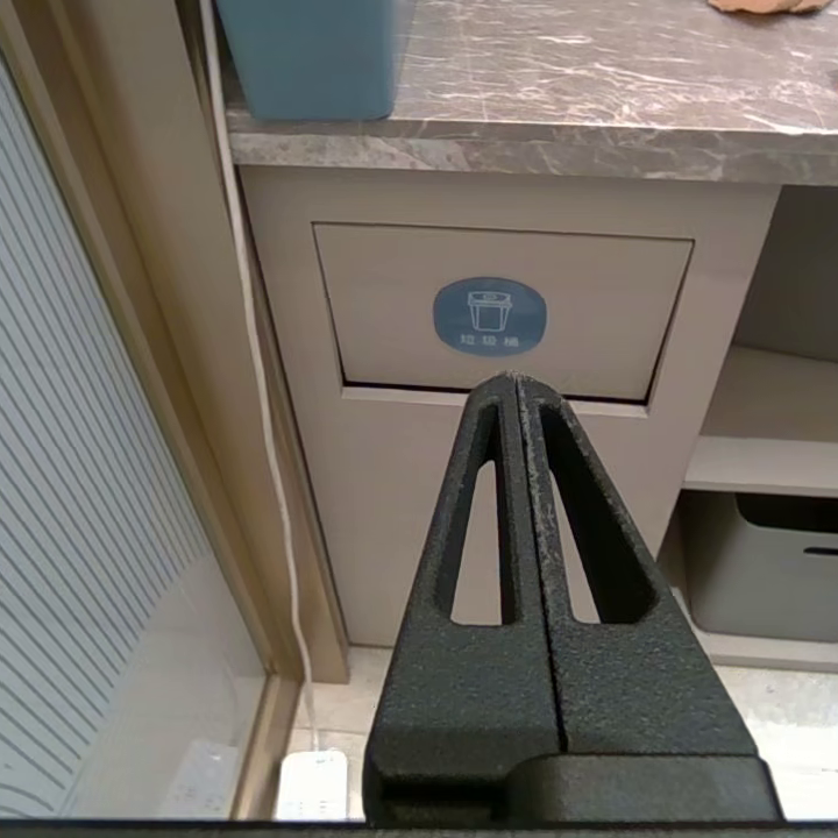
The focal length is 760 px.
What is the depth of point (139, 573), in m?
0.64
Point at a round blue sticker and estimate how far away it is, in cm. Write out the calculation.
Position in the image: (488, 306)
Opposite edges: (433, 316), (546, 316)
Size in the image = 546 - 433 = 113 px
Physical size ≈ 10.1 cm
Distance = focal length · physical size / size in the image = 760 · 10.1 / 113 = 67.9 cm
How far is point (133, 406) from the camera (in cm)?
61.1
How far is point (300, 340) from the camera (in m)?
0.71
